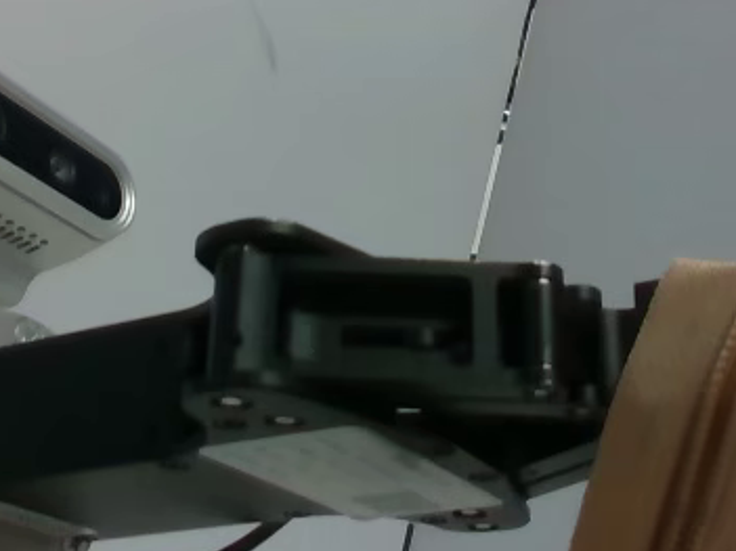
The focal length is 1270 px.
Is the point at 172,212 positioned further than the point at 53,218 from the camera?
Yes

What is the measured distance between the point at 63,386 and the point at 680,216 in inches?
20.93

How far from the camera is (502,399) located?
20.3 centimetres

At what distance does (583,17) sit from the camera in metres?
0.853

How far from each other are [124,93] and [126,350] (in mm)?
507

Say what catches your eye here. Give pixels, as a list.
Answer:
- zipper (701, 476)

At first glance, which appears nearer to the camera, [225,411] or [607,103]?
[225,411]

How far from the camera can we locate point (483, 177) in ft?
2.836

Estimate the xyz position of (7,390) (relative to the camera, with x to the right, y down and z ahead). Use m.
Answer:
(-0.075, 0.024, 0.267)

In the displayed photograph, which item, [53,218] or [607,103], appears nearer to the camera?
[53,218]

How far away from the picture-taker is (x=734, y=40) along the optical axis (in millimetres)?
739

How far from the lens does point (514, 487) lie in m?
0.244

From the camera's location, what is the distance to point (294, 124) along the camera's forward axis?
0.787 metres

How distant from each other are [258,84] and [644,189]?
242 mm

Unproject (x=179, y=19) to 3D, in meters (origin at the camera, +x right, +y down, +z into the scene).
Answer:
(-0.111, -0.151, 0.745)

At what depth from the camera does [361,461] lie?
234mm

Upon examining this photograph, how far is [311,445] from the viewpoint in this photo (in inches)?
8.99

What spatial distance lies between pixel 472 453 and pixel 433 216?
622 mm
